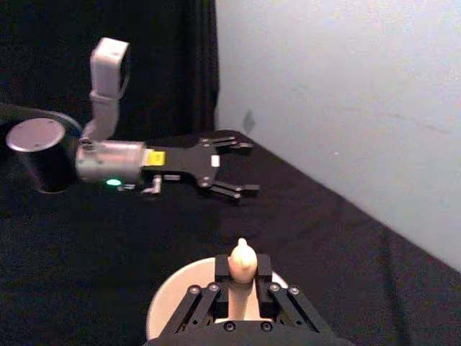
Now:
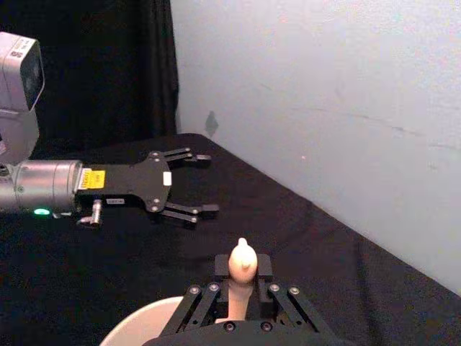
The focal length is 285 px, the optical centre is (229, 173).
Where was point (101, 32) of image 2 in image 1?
[153, 35]
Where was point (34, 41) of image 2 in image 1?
[126, 44]
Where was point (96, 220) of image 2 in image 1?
[157, 191]
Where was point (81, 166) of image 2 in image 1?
[146, 147]
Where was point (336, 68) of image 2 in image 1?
[372, 70]
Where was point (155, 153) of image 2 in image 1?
[204, 140]
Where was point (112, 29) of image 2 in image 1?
[162, 33]
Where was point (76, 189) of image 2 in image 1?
[141, 165]
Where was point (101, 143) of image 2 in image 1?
[146, 136]
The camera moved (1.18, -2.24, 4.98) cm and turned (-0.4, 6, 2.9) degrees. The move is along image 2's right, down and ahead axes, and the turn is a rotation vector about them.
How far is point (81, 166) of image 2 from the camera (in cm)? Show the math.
Same point in image 1: (146, 147)
Lens distortion: small
Without the rotation = (146, 147) rotated by (0.4, -6, -2.9) degrees = (111, 149)
Shift in x = 111 - 81 = 30 px
Pixels from centre = 111 - 229 = -118 px
Depth = (focal length · move right - pixels from centre · move ahead) / shift = (285 · 1.18 - (-118) · 4.98) / 30 = (336.3 - (-587.64)) / 30 = 923.94 / 30 = 30.8 cm
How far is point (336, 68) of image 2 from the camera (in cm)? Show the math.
Same point in image 1: (372, 70)
Lens distortion: small
Without the rotation = (372, 70) rotated by (0.4, -6, -2.9) degrees = (332, 66)
Shift in x = 332 - 336 = -4 px, too small to triangulate
Depth ≈ 42.1 cm
